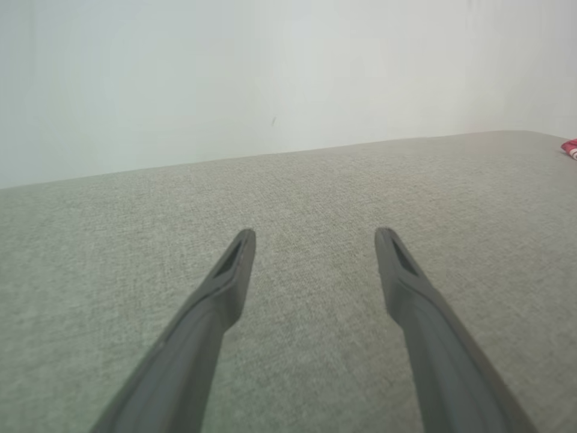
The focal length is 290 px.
Figure out whether the point at (147, 308) or the point at (170, 358) is nearer the camera.
Answer:
The point at (170, 358)
In this image, is the point at (509, 307) over 170 millimetres away from the camera?
Answer:
No
Is the camera closer to the point at (536, 282) than to the point at (123, 349)?
Answer:
No
What's the distance to the point at (421, 350) from the camera position? Say it as you would aloud.
Answer:
Sixty-six millimetres
